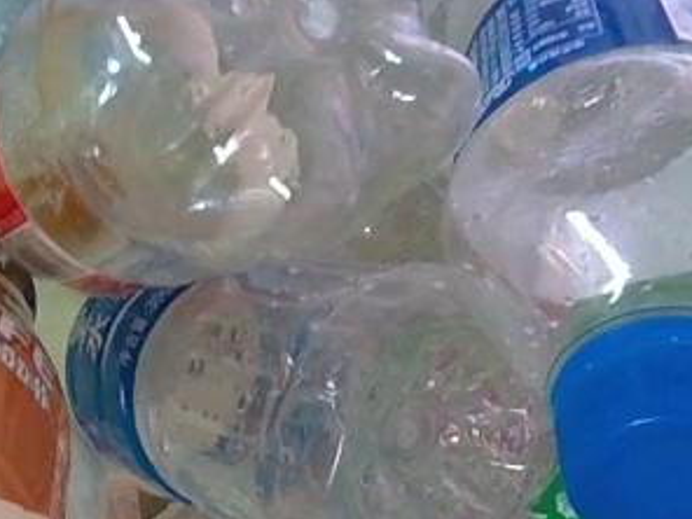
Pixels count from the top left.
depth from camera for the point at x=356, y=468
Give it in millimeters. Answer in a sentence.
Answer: I'd estimate 167 mm.
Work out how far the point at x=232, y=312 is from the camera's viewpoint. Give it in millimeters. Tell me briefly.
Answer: Looks like 194 mm.
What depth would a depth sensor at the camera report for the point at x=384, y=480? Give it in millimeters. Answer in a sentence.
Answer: It's roughly 166 mm from the lens.
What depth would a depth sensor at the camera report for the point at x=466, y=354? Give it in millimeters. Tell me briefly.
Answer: Estimated at 166 mm.
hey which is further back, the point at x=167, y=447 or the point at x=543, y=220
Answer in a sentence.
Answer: The farther one is the point at x=167, y=447.
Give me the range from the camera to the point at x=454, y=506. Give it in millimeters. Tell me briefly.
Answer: Maybe 166 mm.
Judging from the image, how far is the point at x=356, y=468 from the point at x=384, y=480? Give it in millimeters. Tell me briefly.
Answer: Approximately 6 mm.
